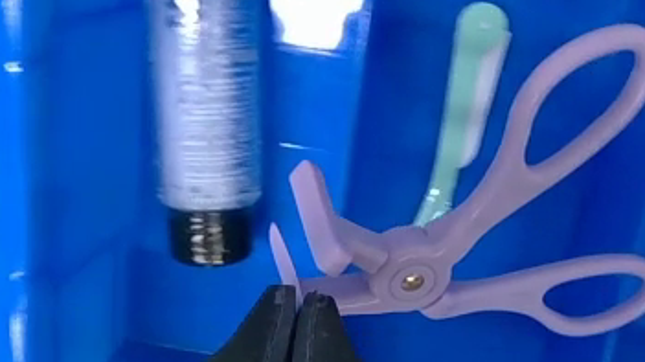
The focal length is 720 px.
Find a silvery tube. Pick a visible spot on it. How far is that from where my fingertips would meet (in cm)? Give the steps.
Where the fingertips would meet: pixel (295, 306), depth ≈ 14.9 cm
Silvery tube: pixel (206, 118), depth ≈ 22.2 cm
Forward = object depth - fingertip depth = 22.2 - 14.9 = 7.3 cm
Right of the fingertips ≈ -3.0 cm
Down from the fingertips ≈ -5.0 cm
Total distance = √(forward² + right² + down²) = √(7.3² + (-3.0)² + (-5.0)²) = 9.3 cm
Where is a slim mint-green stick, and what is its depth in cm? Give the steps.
Location: (467, 89)
Edge pixels: (442, 111), (486, 120)
Apparent span = √((486 - 442)² + (120 - 111)²) = 45 px
Real span ≈ 1.5 cm
Depth = focal length × real span / apparent span = 720 × 1.5 / 45 = 24.0 cm
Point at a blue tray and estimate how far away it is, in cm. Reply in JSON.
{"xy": [8, 146], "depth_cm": 18.8}
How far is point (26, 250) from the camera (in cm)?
19.7
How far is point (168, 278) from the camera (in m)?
0.278
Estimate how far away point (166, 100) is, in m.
0.221
